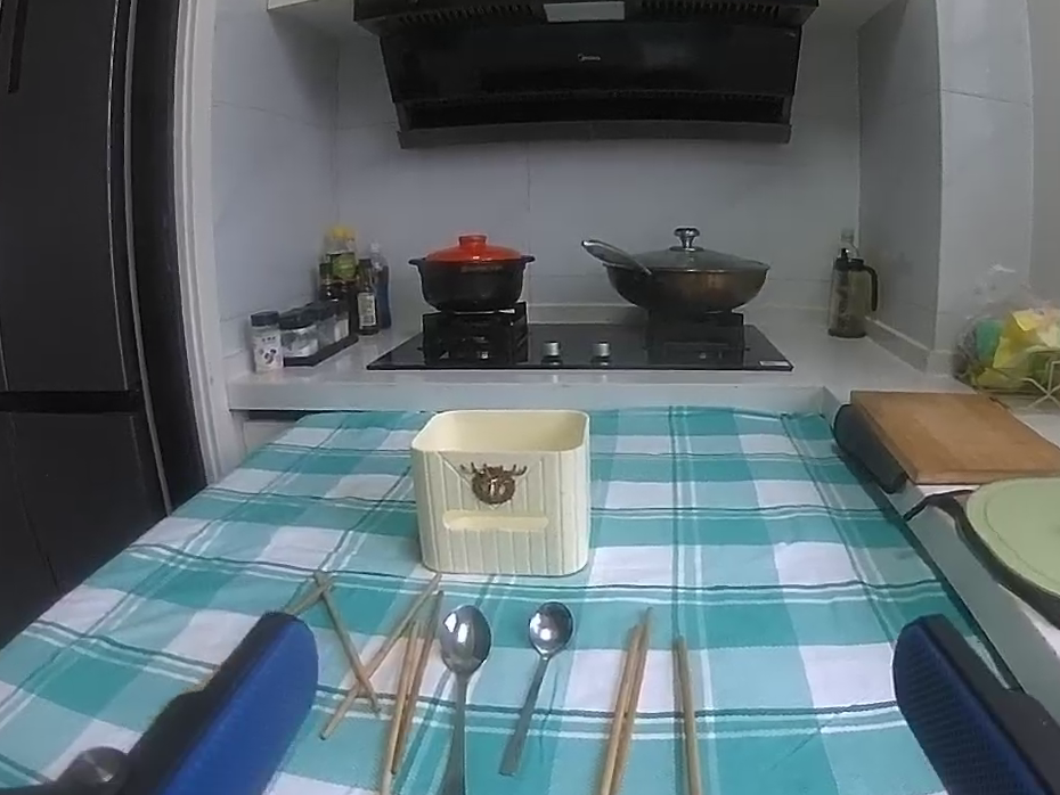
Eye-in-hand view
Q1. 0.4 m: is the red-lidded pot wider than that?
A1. nope

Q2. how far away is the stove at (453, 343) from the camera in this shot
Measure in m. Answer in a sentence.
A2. From the lens, the stove at (453, 343) is about 1.32 m away.

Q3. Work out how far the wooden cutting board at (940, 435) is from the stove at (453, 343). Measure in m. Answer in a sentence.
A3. As the crow flies, the wooden cutting board at (940, 435) to the stove at (453, 343) is 0.90 m.

